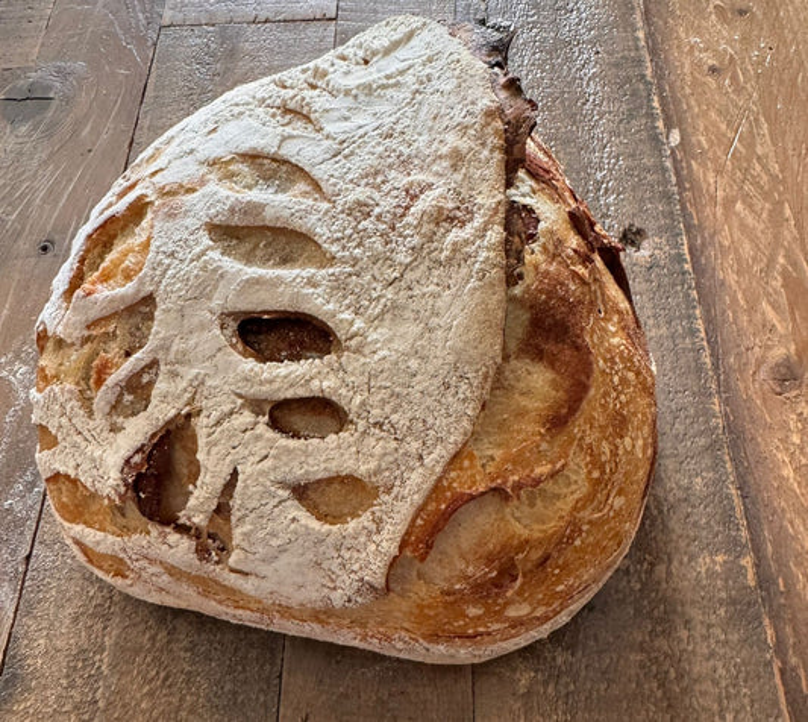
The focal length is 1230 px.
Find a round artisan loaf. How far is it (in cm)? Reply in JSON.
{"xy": [352, 363], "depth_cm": 44.3}
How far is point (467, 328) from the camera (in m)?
0.436
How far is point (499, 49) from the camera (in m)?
0.475
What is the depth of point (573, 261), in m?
0.464
